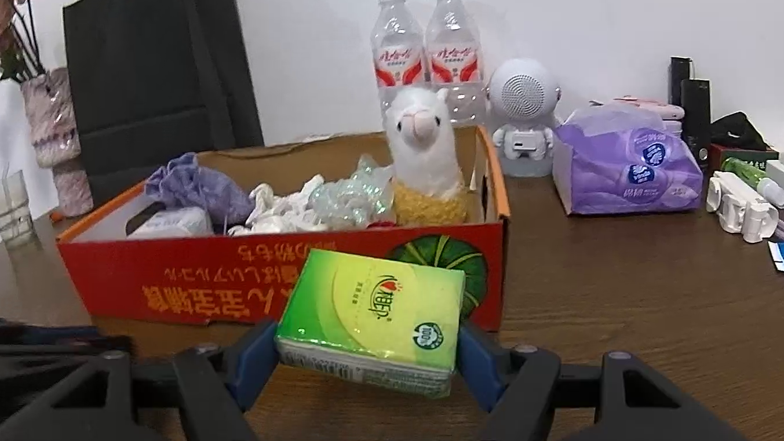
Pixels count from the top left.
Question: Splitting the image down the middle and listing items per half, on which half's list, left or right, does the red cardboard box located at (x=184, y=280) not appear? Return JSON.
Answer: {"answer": "right"}

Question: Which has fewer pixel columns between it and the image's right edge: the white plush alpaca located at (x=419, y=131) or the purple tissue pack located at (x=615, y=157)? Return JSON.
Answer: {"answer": "the purple tissue pack"}

